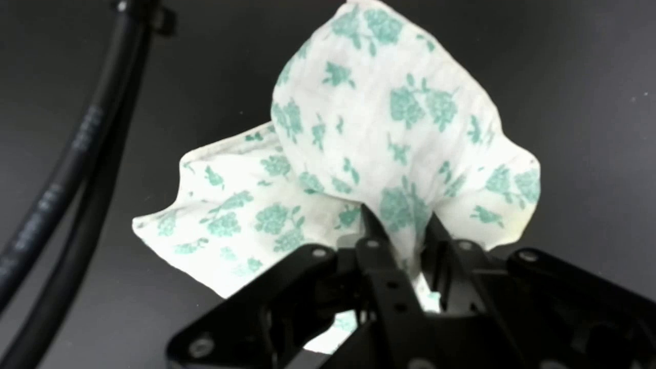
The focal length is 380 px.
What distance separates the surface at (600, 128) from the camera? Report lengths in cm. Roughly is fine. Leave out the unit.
18
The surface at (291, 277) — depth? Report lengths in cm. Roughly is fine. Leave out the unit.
11
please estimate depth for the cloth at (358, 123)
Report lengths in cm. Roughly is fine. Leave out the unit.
15
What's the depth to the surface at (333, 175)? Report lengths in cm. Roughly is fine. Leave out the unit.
15
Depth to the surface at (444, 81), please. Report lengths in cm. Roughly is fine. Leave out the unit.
14
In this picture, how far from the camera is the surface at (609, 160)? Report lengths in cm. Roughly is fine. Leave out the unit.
18
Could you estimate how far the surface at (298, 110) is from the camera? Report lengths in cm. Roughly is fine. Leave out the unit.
15
